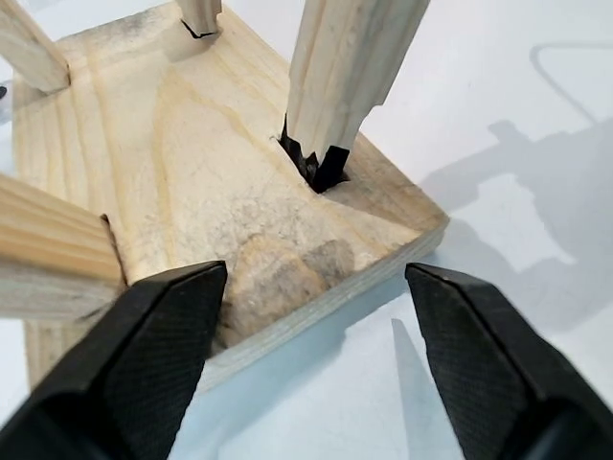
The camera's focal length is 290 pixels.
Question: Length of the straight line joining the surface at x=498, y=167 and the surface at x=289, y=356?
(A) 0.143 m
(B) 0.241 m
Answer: A

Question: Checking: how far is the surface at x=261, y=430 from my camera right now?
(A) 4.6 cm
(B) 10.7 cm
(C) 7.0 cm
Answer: B

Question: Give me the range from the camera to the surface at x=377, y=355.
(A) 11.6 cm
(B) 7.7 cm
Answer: A

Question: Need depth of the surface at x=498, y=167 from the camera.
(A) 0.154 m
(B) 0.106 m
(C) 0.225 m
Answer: A

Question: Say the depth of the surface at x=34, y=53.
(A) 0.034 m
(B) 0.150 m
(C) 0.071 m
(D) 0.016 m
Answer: B

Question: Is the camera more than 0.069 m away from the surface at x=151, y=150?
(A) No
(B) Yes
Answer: B

